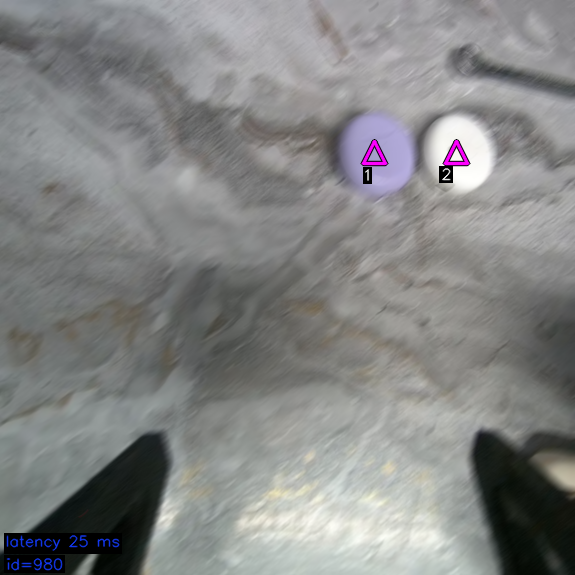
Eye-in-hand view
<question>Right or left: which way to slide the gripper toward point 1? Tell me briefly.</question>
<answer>From what I can see, right.</answer>
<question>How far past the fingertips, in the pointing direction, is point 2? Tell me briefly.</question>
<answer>Approx. 151 mm.</answer>
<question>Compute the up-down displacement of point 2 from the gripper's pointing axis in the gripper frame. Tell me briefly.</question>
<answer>Estimate: 58 mm up.</answer>
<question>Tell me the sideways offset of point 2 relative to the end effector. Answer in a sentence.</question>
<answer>It comes to 88 mm right.</answer>
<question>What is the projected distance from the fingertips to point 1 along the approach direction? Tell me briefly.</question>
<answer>Roughly 140 mm.</answer>
